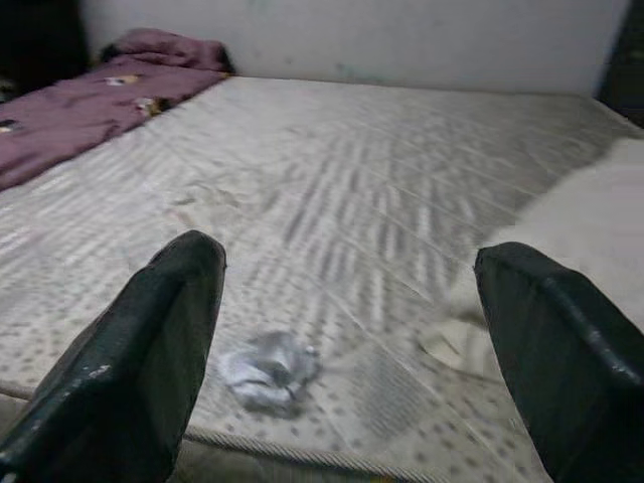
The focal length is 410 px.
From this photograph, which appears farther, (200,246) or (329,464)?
(329,464)

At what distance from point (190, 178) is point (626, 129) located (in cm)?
106.7

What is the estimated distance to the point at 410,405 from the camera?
37.2 cm

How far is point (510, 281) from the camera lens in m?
0.086

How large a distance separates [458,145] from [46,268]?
81.8 cm

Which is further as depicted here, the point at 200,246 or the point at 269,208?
the point at 269,208

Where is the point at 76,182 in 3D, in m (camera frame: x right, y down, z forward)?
(-0.451, -0.104, 0.756)

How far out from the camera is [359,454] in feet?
1.095

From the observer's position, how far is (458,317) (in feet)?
1.381

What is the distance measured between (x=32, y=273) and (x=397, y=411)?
0.484 m

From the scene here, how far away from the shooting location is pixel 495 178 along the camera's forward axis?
2.602ft

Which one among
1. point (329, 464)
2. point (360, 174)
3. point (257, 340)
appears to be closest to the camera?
point (329, 464)

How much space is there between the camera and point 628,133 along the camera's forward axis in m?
1.018

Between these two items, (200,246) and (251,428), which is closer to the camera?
(200,246)

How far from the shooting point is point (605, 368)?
60mm

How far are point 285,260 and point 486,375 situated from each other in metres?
0.281

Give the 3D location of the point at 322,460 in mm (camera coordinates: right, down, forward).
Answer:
(1, 177, 328)

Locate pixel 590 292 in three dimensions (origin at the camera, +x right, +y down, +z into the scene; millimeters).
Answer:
(46, 9, 70)

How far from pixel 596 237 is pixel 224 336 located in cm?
37.0

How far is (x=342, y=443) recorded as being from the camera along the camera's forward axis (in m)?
0.341

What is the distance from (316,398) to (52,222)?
20.46 inches

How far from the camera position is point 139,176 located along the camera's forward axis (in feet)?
2.548

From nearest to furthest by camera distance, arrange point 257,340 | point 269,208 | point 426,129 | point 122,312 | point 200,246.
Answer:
point 122,312 → point 200,246 → point 257,340 → point 269,208 → point 426,129
